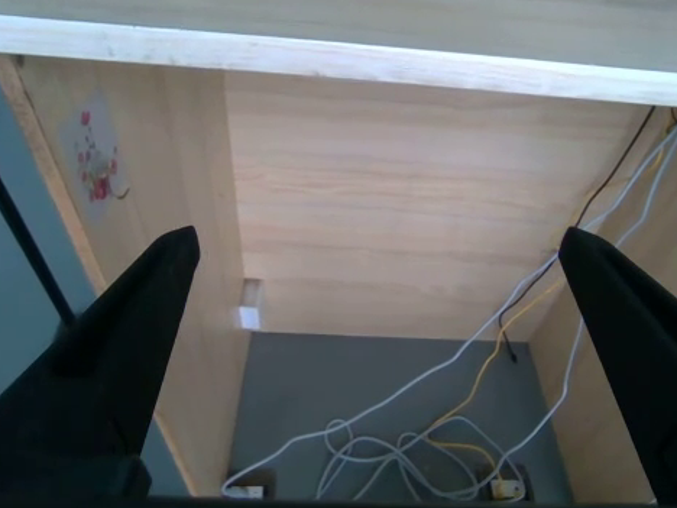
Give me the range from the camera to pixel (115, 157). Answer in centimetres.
37 cm
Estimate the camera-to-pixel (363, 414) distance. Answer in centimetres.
109 cm
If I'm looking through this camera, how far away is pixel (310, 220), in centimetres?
95 cm
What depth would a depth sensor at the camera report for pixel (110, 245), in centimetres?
37 cm
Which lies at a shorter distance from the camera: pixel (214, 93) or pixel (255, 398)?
Pixel (214, 93)
